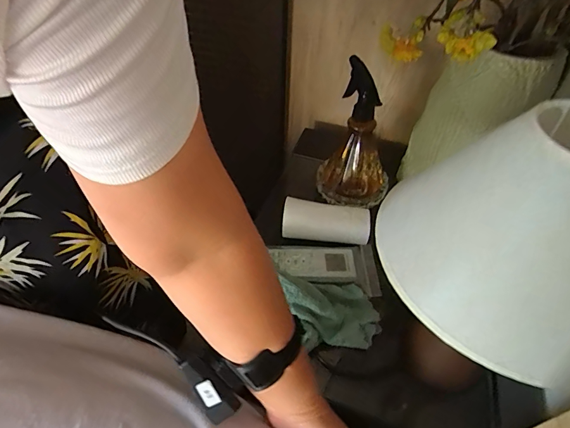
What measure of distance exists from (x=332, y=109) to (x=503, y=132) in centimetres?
55.9

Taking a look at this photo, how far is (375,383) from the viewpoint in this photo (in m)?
0.45

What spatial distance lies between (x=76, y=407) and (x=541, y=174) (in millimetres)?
439

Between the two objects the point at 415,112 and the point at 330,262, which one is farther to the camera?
the point at 415,112

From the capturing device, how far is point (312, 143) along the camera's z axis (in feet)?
2.45

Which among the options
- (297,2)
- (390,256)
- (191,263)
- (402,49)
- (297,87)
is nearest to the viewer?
(191,263)

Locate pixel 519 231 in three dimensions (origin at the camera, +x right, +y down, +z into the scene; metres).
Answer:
(0.149, 0.011, 0.246)

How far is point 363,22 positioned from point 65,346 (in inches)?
25.72

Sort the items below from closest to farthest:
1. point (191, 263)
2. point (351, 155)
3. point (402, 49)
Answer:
point (191, 263), point (402, 49), point (351, 155)

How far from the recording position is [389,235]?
1.041 feet

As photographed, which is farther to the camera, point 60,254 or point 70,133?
point 60,254

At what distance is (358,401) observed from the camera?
17.11 inches

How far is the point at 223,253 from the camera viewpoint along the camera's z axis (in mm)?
272

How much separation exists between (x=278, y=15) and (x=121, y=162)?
58.0 cm

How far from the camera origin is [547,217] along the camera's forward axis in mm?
233

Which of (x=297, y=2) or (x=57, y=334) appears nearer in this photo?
(x=57, y=334)

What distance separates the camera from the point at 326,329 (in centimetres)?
45.5

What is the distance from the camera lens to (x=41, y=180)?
0.46 m

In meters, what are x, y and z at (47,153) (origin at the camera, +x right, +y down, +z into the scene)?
(-0.274, -0.070, 0.445)

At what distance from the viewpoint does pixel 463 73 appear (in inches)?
19.39

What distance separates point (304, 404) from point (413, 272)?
17.0 cm

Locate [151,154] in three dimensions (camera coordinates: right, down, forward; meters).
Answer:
(-0.068, -0.030, 0.195)

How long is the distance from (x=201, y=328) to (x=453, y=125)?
15.90 inches
